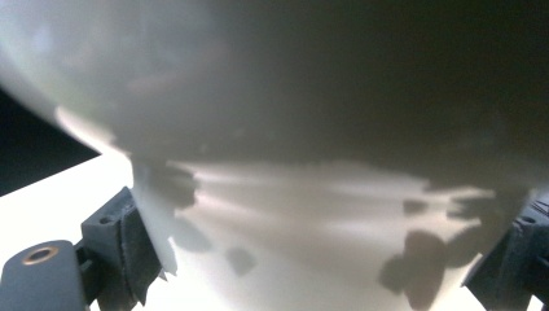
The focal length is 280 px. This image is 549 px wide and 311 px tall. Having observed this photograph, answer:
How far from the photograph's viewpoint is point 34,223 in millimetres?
366

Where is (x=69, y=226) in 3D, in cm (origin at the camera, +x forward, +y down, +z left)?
(36.5, 9.2, 26.7)

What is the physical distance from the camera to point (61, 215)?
15.07 inches

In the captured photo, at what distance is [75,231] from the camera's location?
0.36 m

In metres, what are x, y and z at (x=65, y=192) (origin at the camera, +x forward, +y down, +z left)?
(0.432, 0.057, 0.323)

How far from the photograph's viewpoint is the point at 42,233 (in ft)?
1.15

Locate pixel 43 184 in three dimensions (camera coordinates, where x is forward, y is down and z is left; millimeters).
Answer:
(447, 47, 369)

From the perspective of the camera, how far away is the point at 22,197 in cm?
41.3

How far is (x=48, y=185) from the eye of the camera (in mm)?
445

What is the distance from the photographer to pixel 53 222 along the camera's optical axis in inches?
14.56

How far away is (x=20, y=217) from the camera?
37.4 cm

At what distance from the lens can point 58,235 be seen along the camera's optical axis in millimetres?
350
